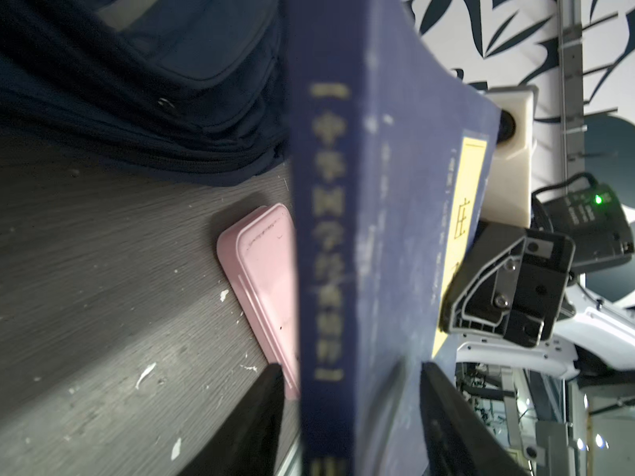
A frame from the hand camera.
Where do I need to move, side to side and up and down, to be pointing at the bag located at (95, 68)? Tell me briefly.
Roughly 4.8 in to the left and 3.7 in up.
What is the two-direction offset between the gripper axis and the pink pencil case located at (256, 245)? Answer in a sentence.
To center the pink pencil case located at (256, 245) on the tool axis, the gripper moves 3.2 in to the left and 1.4 in down.
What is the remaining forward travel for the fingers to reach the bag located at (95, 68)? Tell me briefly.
3.5 in along the approach axis.
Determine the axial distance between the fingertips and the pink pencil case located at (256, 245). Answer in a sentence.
The pink pencil case located at (256, 245) is 6.1 in ahead.
